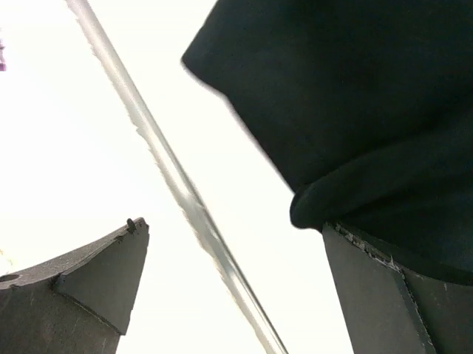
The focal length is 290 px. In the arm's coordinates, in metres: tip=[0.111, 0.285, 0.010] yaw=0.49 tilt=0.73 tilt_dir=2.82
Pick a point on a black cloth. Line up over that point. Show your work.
Black cloth: pixel (352, 91)
Spot straight below the gripper: (260, 206)
Offset right in the image ≈ 0.045 m
Offset up in the image ≈ 0.065 m
Image right, in the arm's axes = (cos(yaw), sin(yaw)) = (cos(0.49), sin(0.49)) = (0.882, 0.471)
Image up, in the arm's axes = (-sin(yaw), cos(yaw)) = (-0.471, 0.882)
Move = offset right · image right + offset up · image up = 0.045 · (0.882, 0.471) + 0.065 · (-0.471, 0.882) = (0.009, 0.079) m
Goal = tip + move = (0.111, 0.285) + (0.009, 0.079) = (0.120, 0.364) m
Distance to move = √(0.009² + 0.079²) = 0.080 m
Lined up before moving (within 0.02 m)? 0.080 ≥ 0.02, so no
